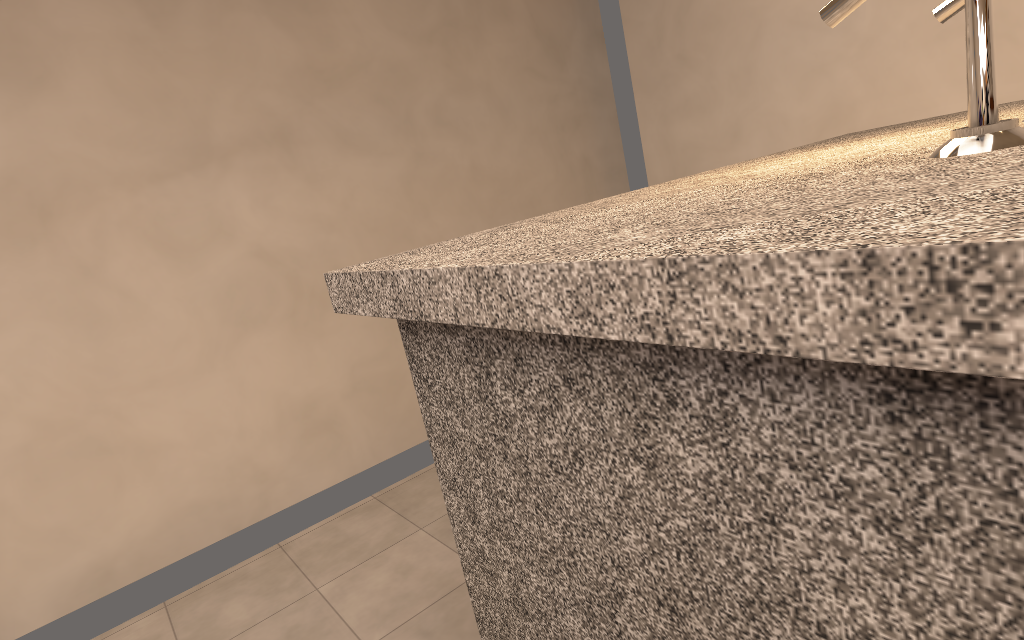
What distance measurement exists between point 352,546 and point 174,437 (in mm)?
870

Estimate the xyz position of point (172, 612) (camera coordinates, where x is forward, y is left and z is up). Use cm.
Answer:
(210.2, 119.7, -103.1)

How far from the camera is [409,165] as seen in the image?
9.859 feet

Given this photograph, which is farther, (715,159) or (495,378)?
(715,159)

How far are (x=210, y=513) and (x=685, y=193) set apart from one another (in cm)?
237.0

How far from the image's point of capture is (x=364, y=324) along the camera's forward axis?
2.90 meters

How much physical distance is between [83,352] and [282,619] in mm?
1244

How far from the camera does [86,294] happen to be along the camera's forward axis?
7.307 ft

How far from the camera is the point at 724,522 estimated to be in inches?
25.78

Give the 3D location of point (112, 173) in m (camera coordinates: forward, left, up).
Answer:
(2.259, 1.514, 0.555)

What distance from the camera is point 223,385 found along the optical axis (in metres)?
2.53

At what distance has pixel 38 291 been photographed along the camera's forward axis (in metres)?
2.14

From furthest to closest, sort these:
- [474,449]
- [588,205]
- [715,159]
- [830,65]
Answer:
[715,159] → [830,65] → [588,205] → [474,449]

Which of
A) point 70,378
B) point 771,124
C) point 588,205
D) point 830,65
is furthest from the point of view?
point 771,124

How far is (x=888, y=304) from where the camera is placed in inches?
14.66

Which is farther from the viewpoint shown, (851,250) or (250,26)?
(250,26)

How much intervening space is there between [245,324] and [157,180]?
659 mm

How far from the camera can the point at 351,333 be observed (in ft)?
9.38

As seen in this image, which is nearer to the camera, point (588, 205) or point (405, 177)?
point (588, 205)

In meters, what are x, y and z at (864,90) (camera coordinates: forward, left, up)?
(2.628, -1.554, 1.012)

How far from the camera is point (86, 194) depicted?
2.21 meters

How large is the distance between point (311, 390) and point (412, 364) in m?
1.77

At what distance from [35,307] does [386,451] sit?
1550 millimetres
